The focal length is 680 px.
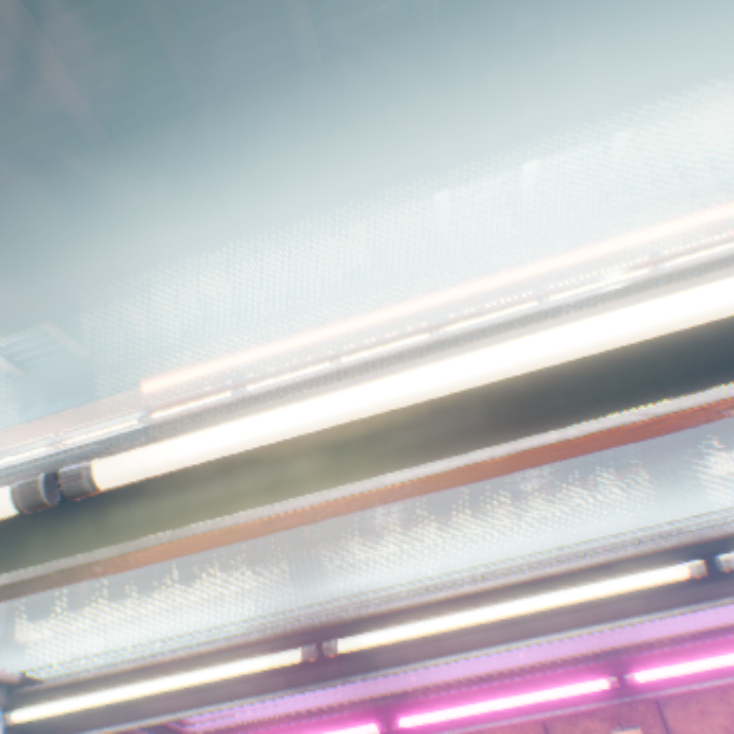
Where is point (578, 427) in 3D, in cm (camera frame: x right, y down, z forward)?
(50, 16, 170)

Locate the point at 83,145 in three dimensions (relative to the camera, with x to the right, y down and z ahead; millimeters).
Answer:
(-4649, -3545, 11139)

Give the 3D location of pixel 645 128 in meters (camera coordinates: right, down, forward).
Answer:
(5.31, -4.50, 14.70)

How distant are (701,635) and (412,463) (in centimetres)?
710

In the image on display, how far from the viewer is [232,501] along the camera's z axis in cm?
183

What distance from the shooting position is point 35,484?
5.31 ft

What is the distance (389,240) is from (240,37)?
597 centimetres

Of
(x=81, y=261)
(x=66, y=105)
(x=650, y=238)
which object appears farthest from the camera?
(x=650, y=238)

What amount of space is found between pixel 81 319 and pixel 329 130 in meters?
7.89

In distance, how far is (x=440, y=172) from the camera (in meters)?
11.8

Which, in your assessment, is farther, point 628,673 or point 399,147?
point 399,147

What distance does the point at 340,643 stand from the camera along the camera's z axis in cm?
403

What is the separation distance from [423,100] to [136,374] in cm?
897

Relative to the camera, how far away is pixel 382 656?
423cm

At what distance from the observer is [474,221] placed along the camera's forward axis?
15795 millimetres

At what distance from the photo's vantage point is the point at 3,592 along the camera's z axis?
1.82 m

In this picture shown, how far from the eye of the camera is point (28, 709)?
4113mm

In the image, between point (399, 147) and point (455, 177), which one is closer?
point (399, 147)

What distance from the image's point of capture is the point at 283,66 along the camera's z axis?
11.0 metres

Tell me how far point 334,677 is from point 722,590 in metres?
2.40

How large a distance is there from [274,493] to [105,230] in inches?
398

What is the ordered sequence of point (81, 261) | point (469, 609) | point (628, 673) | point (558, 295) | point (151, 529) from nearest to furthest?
1. point (151, 529)
2. point (469, 609)
3. point (628, 673)
4. point (81, 261)
5. point (558, 295)
